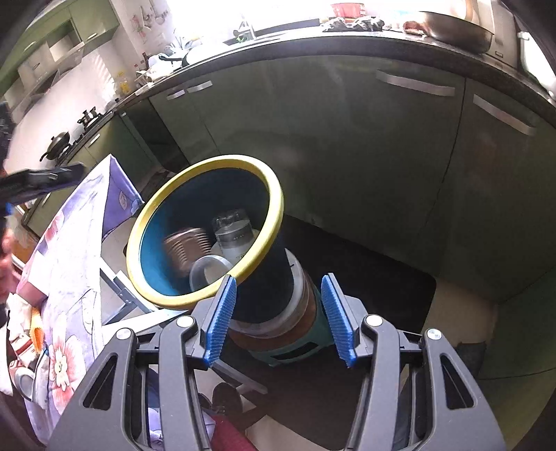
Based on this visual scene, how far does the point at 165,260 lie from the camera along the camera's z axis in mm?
322

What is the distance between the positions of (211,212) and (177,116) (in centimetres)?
74.0

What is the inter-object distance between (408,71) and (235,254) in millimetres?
448

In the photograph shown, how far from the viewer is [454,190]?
1.175ft

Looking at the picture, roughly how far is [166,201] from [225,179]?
10.9 centimetres

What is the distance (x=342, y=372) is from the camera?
61.2 centimetres

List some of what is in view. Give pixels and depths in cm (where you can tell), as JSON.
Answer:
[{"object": "clear plastic cup", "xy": [205, 272]}, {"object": "blurred brown ribbed cup", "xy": [185, 244], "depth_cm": 31.1}]

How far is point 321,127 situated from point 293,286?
1.241 feet

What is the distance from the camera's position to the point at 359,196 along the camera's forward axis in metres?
0.602

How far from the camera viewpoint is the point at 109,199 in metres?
0.462

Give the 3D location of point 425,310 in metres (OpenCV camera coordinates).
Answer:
(0.584, 0.320, 0.642)

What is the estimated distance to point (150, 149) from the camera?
1.448m

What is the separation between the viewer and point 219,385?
58.6cm

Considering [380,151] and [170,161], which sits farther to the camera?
[170,161]

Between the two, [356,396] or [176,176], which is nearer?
[176,176]

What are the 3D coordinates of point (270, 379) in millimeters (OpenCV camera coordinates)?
(-19, 567, 664)

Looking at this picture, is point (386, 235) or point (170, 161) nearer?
point (386, 235)

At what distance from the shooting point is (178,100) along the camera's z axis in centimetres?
70.2
